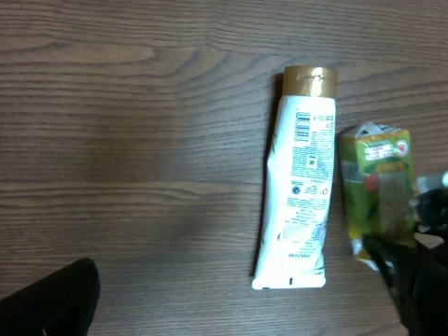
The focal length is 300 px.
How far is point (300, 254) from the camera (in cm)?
28.4
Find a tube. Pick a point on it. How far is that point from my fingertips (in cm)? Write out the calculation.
Where the fingertips would meet: pixel (249, 276), depth ~ 9.5 cm
Tube: pixel (289, 269), depth ~ 28.7 cm
Ahead = object depth - fingertip depth = 28.7 - 9.5 = 19.2 cm
Right of the fingertips ~ 3.7 cm
Down from the fingertips ~ 6.1 cm
Straight-line distance = sqrt(ahead**2 + right**2 + down**2) = sqrt(19.2**2 + 3.7**2 + 6.1**2) = 20.5 cm
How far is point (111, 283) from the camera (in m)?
0.282
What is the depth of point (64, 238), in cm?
27.2
